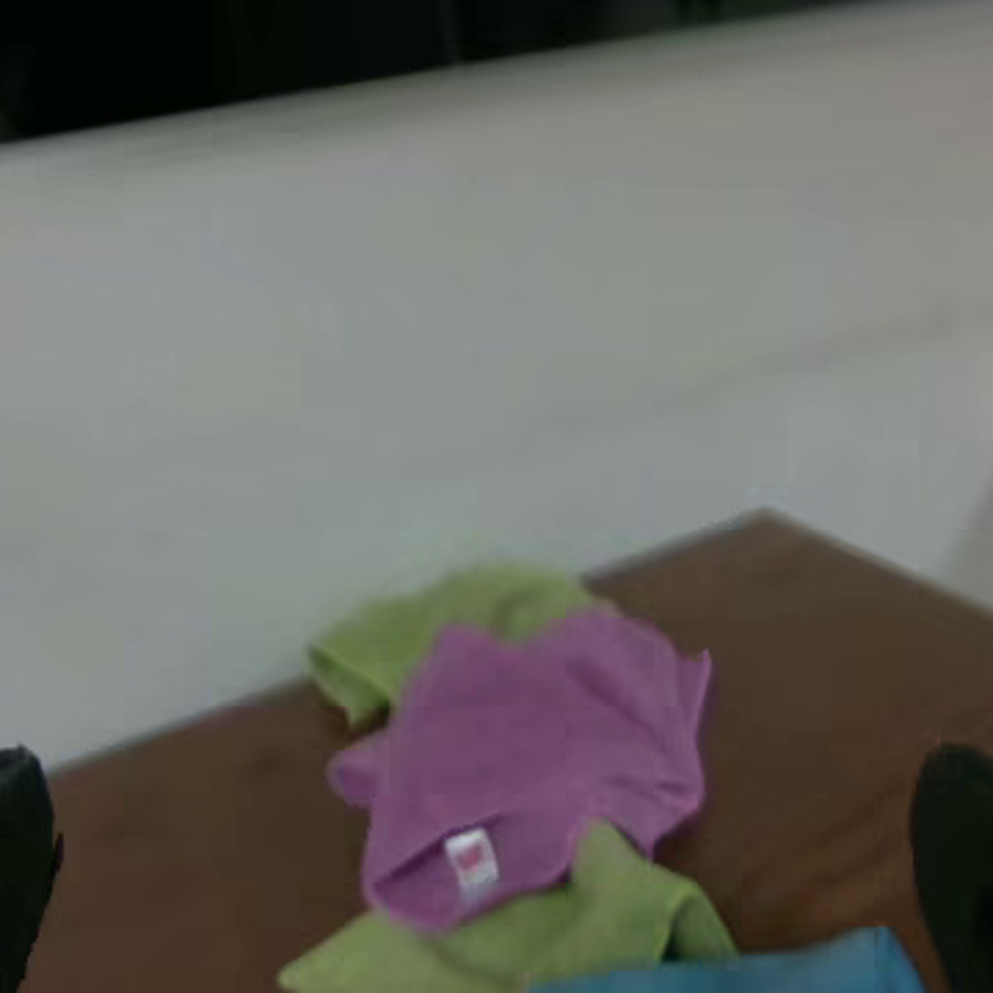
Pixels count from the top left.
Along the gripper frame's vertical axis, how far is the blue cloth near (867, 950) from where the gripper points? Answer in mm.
Down: 186 millimetres
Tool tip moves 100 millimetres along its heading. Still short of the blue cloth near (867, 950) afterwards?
Yes
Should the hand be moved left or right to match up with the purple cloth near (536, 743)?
Right
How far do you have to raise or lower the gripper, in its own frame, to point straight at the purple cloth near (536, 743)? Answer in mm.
Down: 212 millimetres
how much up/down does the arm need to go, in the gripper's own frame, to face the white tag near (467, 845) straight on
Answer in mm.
Down: 227 millimetres
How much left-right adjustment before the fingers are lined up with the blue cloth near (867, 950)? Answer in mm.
Right: 130 millimetres
